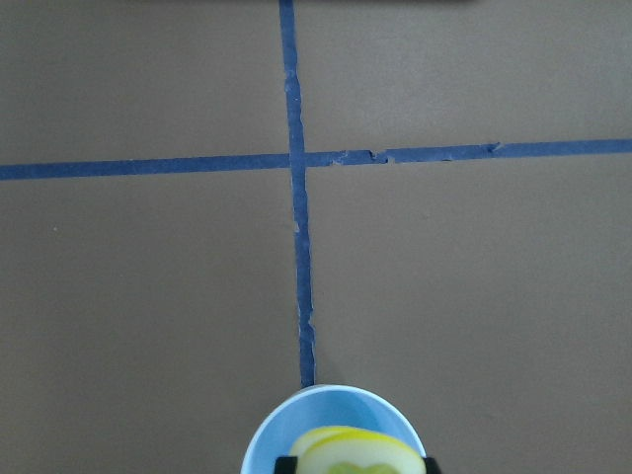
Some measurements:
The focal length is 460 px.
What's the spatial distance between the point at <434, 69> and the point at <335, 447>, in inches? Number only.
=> 10.0
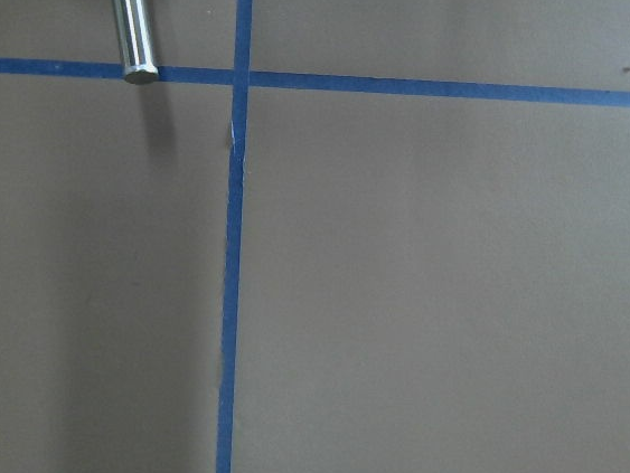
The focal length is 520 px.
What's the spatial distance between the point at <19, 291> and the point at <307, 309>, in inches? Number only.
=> 7.5
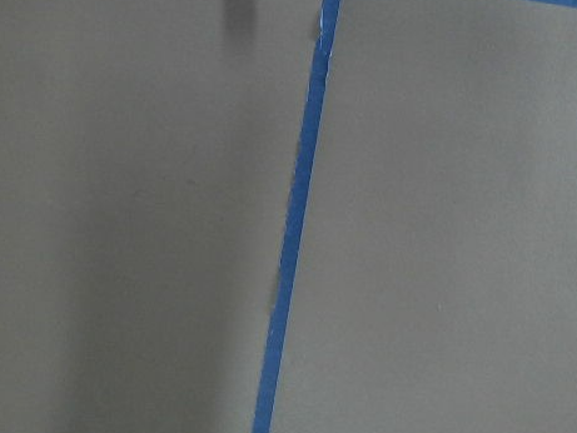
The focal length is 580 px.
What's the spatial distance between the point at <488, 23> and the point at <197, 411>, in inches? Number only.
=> 11.0
